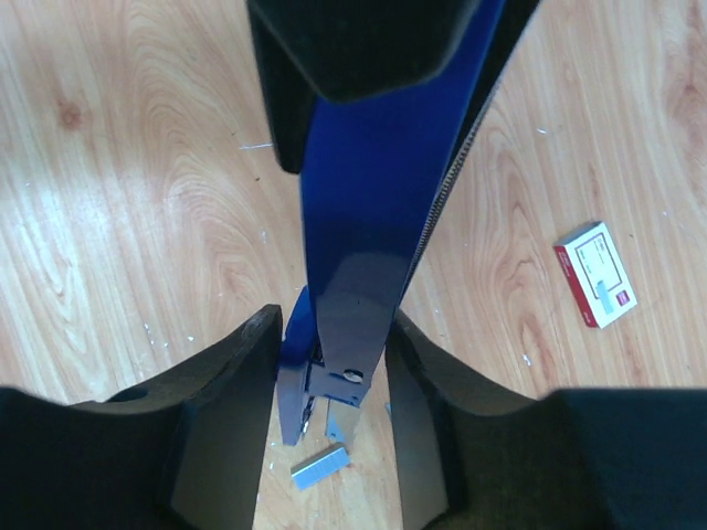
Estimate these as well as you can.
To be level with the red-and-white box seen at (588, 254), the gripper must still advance 12.1 cm.
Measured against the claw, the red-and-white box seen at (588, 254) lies right.
